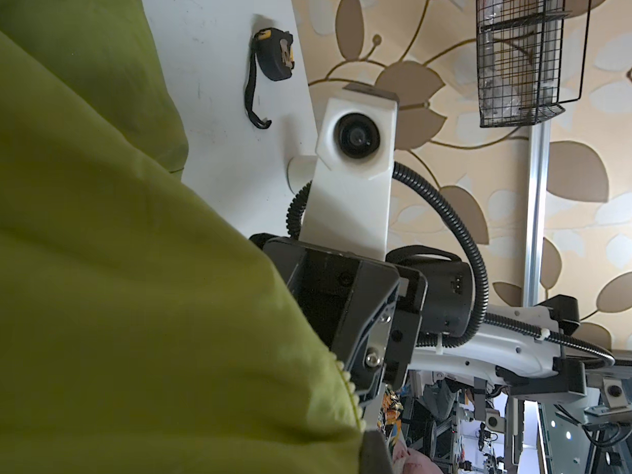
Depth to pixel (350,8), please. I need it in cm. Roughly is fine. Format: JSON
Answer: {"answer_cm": 65}
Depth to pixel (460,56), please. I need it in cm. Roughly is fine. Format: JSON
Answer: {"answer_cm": 60}
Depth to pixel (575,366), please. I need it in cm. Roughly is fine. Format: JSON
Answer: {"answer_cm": 31}
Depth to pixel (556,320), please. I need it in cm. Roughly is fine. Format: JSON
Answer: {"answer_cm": 33}
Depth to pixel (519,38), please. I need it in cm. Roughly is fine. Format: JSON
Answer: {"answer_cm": 51}
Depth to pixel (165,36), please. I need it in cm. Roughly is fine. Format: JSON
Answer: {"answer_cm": 40}
